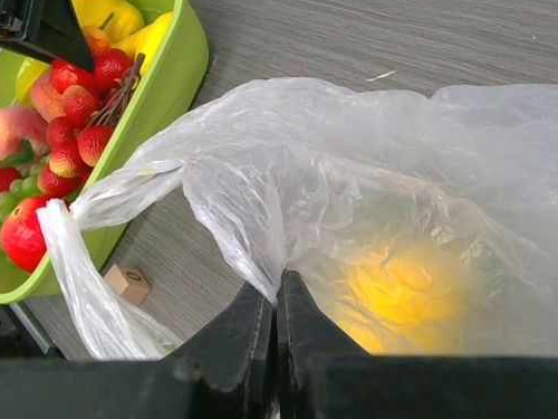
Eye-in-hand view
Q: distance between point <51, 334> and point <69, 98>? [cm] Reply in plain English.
I get 24.1 centimeters.
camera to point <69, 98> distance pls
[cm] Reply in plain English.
47.9 centimeters from the camera.
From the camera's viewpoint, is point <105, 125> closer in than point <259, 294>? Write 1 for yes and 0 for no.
0
